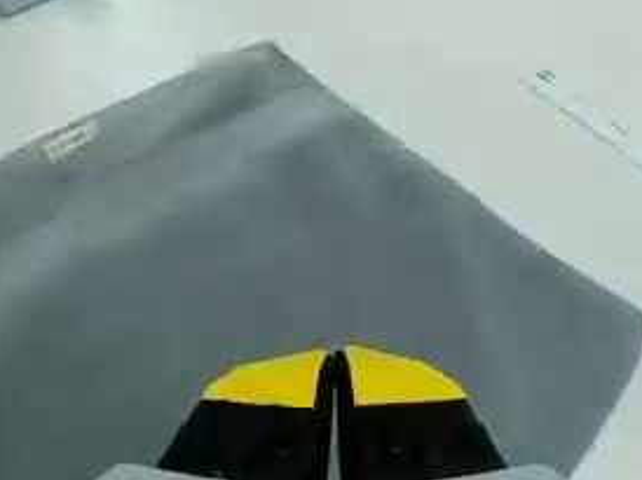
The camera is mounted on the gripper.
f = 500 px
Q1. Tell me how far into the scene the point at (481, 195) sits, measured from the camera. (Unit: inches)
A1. around 12.0 inches

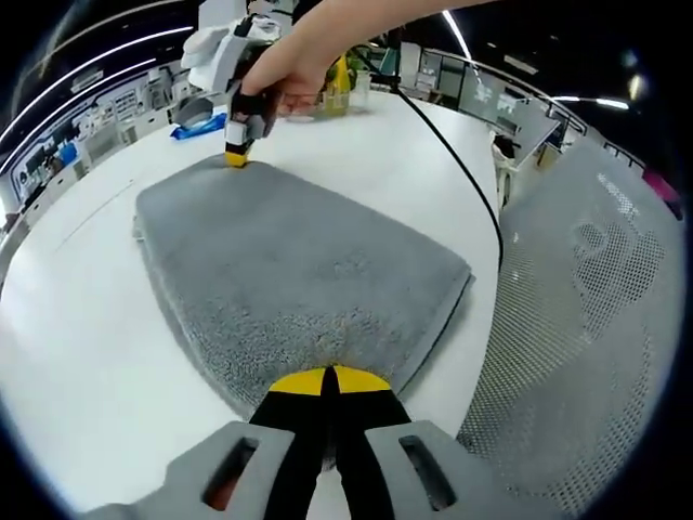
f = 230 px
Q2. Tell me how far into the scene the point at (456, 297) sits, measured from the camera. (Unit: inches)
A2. around 5.4 inches

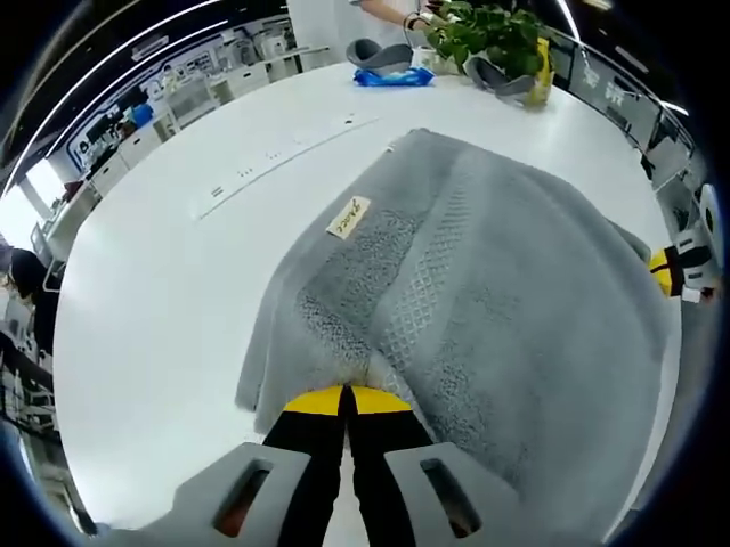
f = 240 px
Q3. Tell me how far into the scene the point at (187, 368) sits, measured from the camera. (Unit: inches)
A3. around 5.2 inches

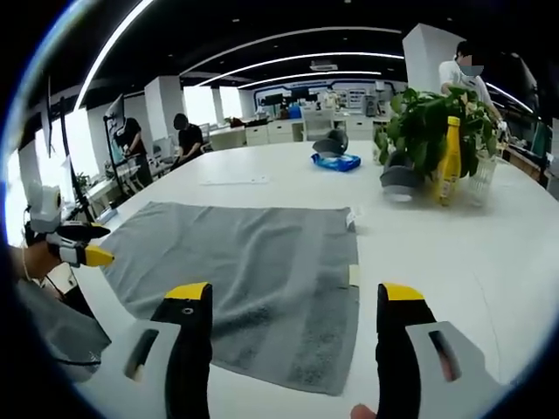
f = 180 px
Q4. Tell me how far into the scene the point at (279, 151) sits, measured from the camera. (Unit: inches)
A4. around 36.3 inches

